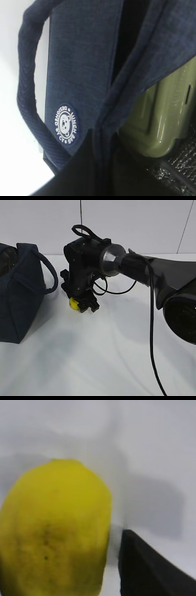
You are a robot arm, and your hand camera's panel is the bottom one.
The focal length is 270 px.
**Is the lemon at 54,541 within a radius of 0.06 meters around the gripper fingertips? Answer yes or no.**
yes

